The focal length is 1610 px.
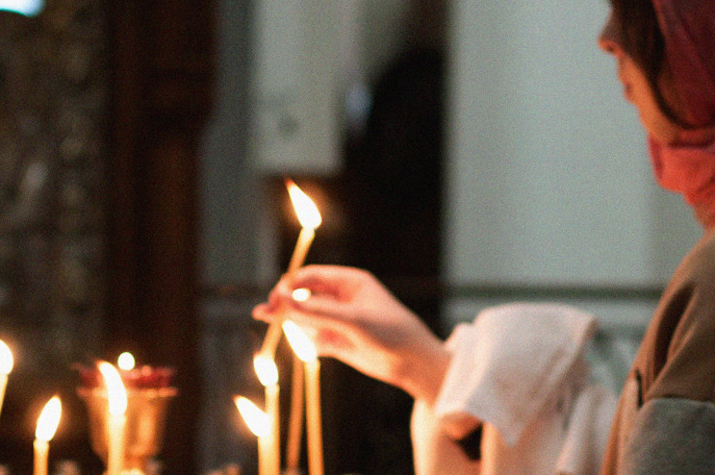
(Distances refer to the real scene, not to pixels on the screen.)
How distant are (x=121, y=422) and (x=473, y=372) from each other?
1.47 ft

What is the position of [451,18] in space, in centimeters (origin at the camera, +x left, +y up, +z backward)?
(-42, 99, -743)

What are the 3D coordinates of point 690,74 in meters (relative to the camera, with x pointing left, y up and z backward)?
(-0.31, 0.15, -1.56)

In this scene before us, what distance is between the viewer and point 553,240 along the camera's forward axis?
6.64 meters

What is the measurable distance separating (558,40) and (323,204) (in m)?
2.22

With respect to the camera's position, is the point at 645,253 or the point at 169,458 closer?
the point at 169,458

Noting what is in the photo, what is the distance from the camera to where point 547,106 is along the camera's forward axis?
667 cm

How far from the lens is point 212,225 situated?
8013 millimetres

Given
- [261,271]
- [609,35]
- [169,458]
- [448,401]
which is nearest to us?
[609,35]

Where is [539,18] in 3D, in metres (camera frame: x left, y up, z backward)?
(-0.74, 0.89, -6.70)

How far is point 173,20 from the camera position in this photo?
12.9 feet

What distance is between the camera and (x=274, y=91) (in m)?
7.40

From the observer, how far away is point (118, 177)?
13.0 feet

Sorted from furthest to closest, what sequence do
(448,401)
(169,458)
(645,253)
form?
(645,253) → (169,458) → (448,401)

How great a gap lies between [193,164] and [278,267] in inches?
167

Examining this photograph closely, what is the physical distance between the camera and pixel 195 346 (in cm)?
395

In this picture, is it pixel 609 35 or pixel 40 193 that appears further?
pixel 40 193

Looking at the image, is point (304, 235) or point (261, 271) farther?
point (261, 271)

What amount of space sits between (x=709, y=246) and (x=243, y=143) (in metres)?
6.61

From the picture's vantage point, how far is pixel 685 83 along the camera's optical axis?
157 cm

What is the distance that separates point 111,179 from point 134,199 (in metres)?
0.08

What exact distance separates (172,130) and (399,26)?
5.20 m

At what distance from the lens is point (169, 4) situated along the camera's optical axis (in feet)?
12.9
